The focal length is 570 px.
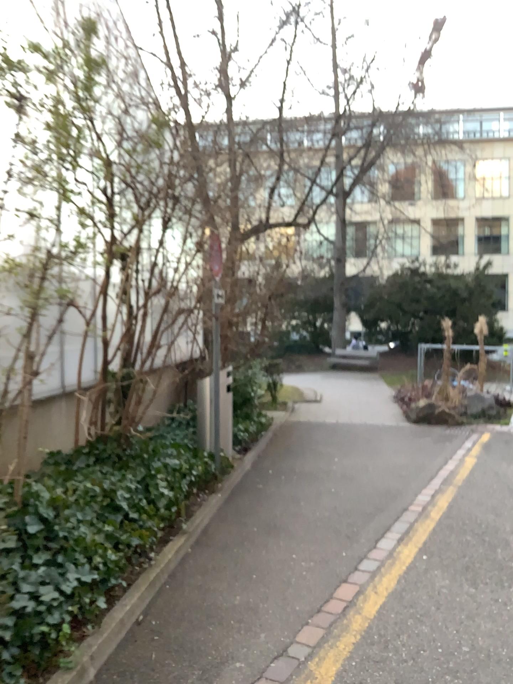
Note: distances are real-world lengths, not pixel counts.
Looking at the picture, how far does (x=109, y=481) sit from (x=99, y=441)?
0.68m

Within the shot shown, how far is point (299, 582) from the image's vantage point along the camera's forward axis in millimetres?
3344

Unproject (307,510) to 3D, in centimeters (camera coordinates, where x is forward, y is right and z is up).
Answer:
(456, 41, -140)

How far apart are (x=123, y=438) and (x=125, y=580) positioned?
5.37 ft

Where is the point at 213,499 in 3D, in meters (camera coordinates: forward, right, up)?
(4.65, -0.34, -1.34)

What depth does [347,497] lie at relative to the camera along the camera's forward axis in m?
4.87

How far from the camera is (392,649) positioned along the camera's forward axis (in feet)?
8.80

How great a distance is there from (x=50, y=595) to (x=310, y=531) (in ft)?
6.87

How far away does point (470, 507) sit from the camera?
181 inches

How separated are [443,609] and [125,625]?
5.42 feet

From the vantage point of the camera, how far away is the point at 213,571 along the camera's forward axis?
3.45m

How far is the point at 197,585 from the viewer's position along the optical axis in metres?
3.28

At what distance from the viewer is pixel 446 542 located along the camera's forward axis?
3.94 meters

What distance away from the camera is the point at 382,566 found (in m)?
3.58

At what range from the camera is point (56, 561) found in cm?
271

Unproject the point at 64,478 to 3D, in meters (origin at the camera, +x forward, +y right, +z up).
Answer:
(3.81, -1.27, -0.96)
